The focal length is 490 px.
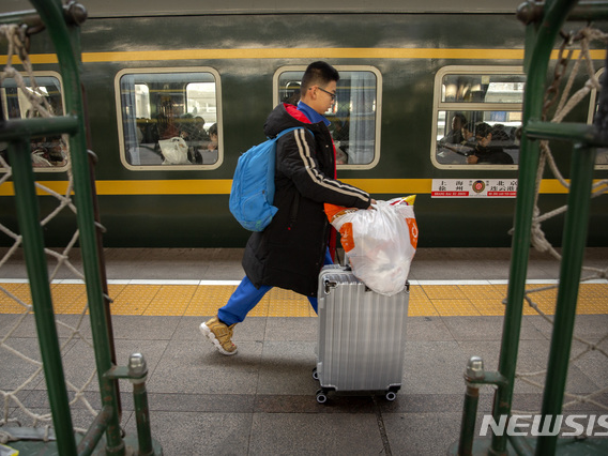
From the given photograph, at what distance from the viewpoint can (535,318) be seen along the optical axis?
388cm

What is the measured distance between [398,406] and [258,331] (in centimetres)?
129

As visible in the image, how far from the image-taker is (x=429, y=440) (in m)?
2.43

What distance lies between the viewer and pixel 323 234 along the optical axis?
290cm

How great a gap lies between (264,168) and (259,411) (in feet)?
4.53

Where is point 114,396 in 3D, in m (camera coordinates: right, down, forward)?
(-0.76, 0.67, 1.93)

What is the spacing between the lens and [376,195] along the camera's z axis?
17.4 feet

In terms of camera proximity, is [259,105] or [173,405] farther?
[259,105]

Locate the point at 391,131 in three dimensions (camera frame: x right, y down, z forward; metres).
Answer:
(0.92, -1.03, 5.18)

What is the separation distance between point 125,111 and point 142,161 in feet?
1.80

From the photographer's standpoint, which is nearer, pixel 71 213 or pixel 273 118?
pixel 273 118

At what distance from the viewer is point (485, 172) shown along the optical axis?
17.4 ft

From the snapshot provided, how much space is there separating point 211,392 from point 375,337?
1.03 metres

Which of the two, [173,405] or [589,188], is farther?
[173,405]

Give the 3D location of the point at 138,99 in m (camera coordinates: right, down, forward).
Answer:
(-1.78, -1.39, 5.21)

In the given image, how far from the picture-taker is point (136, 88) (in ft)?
17.0

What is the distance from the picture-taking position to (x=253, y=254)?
3053 mm

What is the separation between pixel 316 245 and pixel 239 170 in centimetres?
65

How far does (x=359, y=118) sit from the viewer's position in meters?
5.20

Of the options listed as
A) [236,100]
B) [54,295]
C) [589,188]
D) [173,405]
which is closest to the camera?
[589,188]

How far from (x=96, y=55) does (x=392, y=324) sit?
14.2 feet

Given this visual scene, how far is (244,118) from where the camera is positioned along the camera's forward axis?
515 centimetres

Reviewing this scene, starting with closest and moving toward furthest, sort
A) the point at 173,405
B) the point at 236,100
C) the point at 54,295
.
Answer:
the point at 173,405 < the point at 54,295 < the point at 236,100
